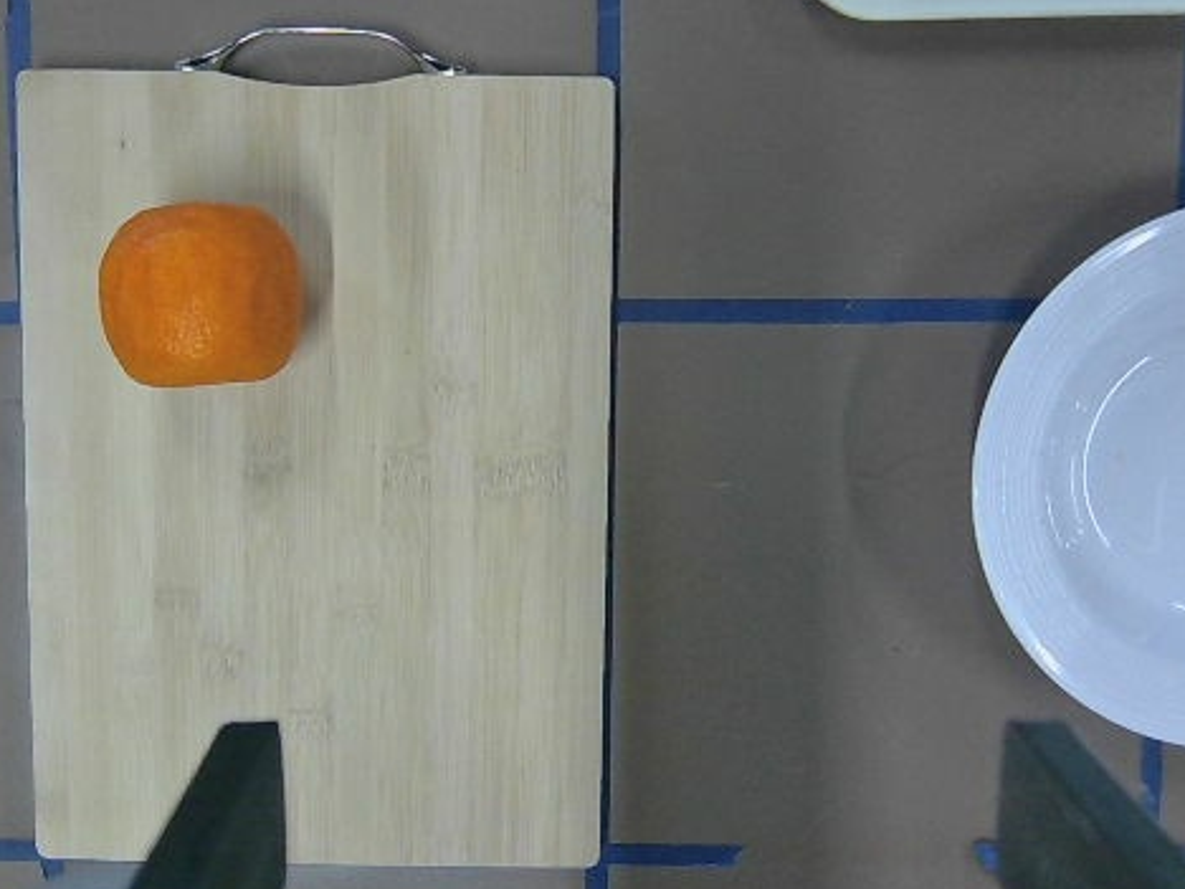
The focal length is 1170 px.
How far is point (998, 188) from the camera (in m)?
0.49
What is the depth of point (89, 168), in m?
0.48
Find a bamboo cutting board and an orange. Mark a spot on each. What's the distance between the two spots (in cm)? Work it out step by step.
Bamboo cutting board: at (348, 550), depth: about 49.3 cm
Orange: at (201, 292), depth: about 40.9 cm
Difference in the image plane: about 11.1 cm
Depth difference = 49.3 - 40.9 = 8.4 cm
Straight-line distance = sqrt(difference in the image plane^2 + depth difference^2) = sqrt(11.1^2 + 8.4^2) = 13.9 cm
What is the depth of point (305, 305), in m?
0.48
